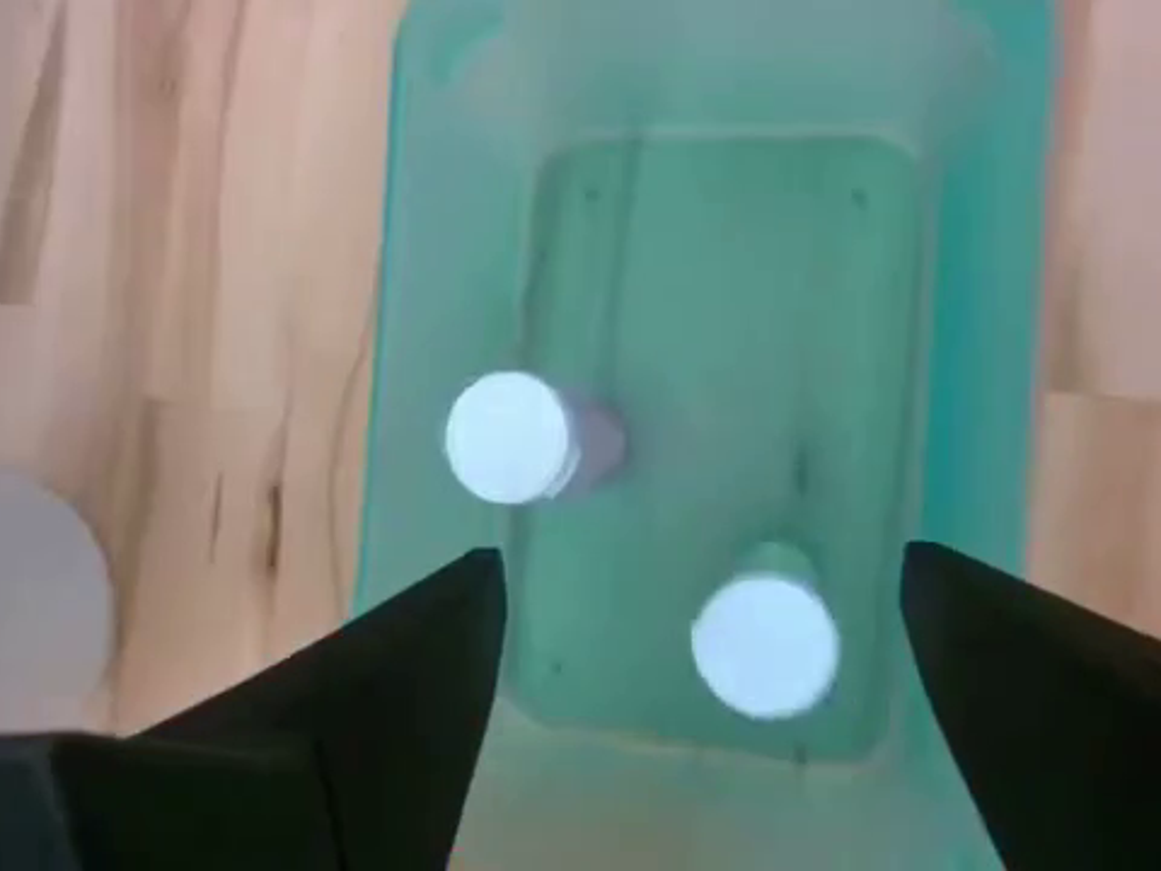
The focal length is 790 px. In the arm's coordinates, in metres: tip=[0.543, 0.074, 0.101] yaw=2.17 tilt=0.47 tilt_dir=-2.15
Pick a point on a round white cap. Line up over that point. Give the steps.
Round white cap: pixel (767, 632)
Where the gripper would land: (739, 546)
Gap right in the picture: about 0.008 m
Gap up in the picture: about -0.014 m
Picture right, in the arm's axes = (cos(yaw), sin(yaw)) = (cos(2.17), sin(2.17)) = (-0.564, 0.826)
Picture up, in the arm's axes = (-sin(yaw), cos(yaw)) = (-0.826, -0.564)
Move = gap right * picture right + gap up * picture up = 0.008 * (-0.564, 0.826) + (-0.014) * (-0.826, -0.564) = (0.007, 0.015) m
Target = tip + move = (0.543, 0.074) + (0.007, 0.015) = (0.550, 0.089) m
Distance to move = sqrt(0.007^2 + 0.015^2) = 0.017 m
Lined up before the move (within 0.02 m)? 0.017 < 0.02, so yes
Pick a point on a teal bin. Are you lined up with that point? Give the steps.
Teal bin: pixel (719, 182)
Where the gripper would land: (739, 546)
Gap right in the picture: about -0.004 m
Gap up in the picture: about 0.099 m
Picture right, in the arm's axes = (cos(yaw), sin(yaw)) = (cos(2.17), sin(2.17)) = (-0.564, 0.826)
Picture up, in the arm's axes = (-sin(yaw), cos(yaw)) = (-0.826, -0.564)
Move = gap right * picture right + gap up * picture up = -0.004 * (-0.564, 0.826) + 0.099 * (-0.826, -0.564) = (-0.080, -0.059) m
Target = tip + move = (0.543, 0.074) + (-0.080, -0.059) = (0.463, 0.015) m
Distance to move = sqrt((-0.080)^2 + (-0.059)^2) = 0.099 m
Lined up (within 0.02 m)? 0.099 >= 0.02, so no
